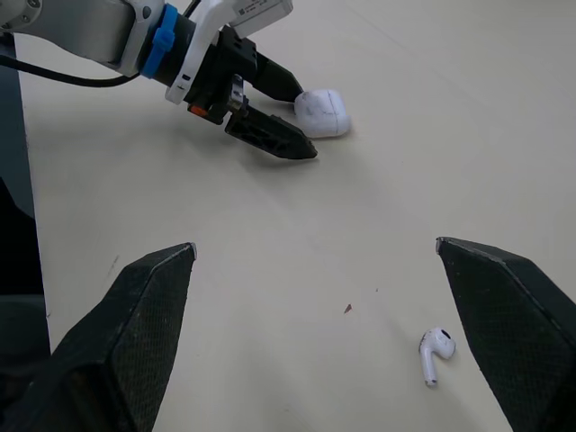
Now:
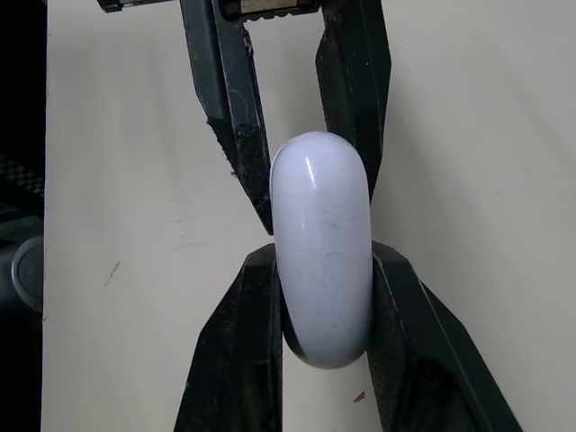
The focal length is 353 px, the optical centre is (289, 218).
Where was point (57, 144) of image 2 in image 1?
[51, 177]
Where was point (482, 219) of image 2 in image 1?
[402, 178]
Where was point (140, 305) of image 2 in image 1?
hidden
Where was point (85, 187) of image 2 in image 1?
[84, 204]
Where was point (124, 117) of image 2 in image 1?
[112, 151]
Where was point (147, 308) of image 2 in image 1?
hidden
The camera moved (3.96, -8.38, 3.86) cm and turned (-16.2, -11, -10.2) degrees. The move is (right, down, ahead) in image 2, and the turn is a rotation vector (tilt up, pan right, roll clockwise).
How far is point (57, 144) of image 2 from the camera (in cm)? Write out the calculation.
Same point in image 1: (51, 177)
Lens distortion: small
Corrected for the turn = (51, 177) rotated by (16.2, 11, 10.2) degrees = (143, 43)
Disparity in y = 43 - 144 = -101 px
Pixels from centre = 43 - 218 = -175 px
Depth = (focal length · move down - pixels from centre · move ahead) / disparity = (353 · (-8.38) - (-175) · 3.86) / (-101) = (-2958.14 - (-675.5)) / (-101) = -2282.64 / (-101) = 22.6 cm
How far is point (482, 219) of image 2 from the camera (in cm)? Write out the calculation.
Same point in image 1: (402, 178)
Lens distortion: small
Corrected for the turn = (402, 178) rotated by (16.2, 11, 10.2) degrees = (511, 94)
Disparity in y = 94 - 219 = -125 px
Pixels from centre = 94 - 218 = -124 px
Depth = (focal length · move down - pixels from centre · move ahead) / disparity = (353 · (-8.38) - (-124) · 3.86) / (-125) = (-2958.14 - (-478.64)) / (-125) = -2479.5 / (-125) = 19.8 cm
